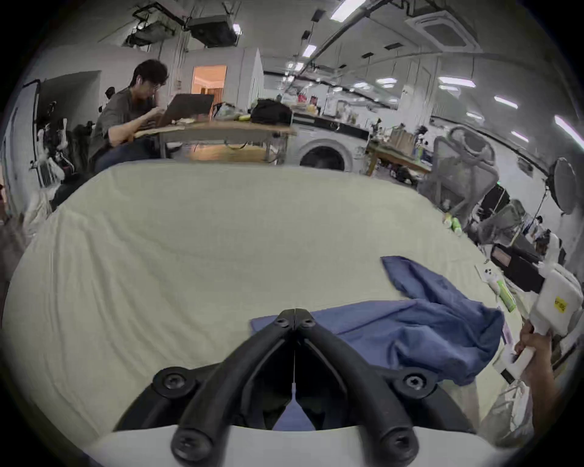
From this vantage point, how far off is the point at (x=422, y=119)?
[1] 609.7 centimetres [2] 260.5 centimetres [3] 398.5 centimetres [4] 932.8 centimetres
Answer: 3
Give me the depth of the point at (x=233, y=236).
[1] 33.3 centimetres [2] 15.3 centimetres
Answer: 1
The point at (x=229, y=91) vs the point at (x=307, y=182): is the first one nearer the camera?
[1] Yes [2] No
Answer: 2
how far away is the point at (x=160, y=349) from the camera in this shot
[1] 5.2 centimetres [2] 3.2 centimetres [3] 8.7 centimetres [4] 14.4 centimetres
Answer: 4
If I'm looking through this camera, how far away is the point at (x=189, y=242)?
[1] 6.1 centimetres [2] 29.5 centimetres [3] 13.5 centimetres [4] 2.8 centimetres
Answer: 2
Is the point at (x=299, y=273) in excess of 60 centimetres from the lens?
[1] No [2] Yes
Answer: 1
